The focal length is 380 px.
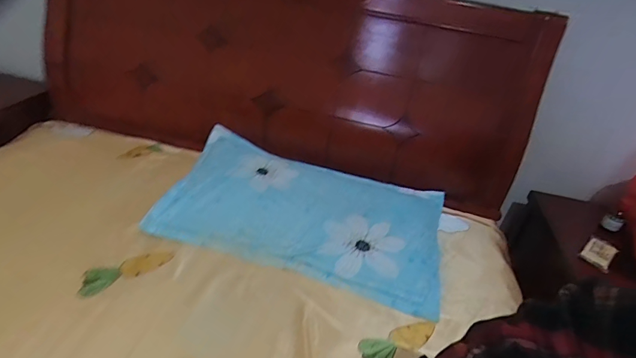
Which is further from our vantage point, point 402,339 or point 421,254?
point 421,254

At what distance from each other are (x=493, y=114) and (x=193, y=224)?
972 millimetres

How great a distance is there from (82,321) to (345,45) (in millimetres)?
998

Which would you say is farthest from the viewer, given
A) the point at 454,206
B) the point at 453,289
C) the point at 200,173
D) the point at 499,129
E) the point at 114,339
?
the point at 499,129

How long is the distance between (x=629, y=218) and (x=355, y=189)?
702 millimetres

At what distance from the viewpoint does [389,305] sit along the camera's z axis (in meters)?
0.85

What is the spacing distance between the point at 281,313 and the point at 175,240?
31.7 centimetres

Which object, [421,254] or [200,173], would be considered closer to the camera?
[421,254]

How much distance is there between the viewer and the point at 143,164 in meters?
1.13

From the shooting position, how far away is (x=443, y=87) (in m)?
1.18

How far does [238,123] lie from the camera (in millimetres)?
1265

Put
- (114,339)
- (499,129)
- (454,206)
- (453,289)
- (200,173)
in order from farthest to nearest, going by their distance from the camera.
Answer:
(499,129) > (454,206) > (200,173) > (453,289) > (114,339)

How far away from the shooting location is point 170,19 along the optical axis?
111.1 cm

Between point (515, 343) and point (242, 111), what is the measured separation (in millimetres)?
1056

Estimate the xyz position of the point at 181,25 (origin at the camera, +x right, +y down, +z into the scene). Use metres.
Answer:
(-0.392, -0.442, 1.107)

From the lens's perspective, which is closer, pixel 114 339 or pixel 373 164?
pixel 114 339

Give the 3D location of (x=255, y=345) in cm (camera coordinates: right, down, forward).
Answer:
(-12.5, 33.3, 76.9)

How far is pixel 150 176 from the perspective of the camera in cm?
109.5

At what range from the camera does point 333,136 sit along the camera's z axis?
122.5 cm

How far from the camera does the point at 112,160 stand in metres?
1.11

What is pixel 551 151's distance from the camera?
1.27 meters

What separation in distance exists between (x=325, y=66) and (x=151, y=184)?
2.211 ft

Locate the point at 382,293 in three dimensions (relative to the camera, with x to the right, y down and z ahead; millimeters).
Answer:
(147, 260, 870)
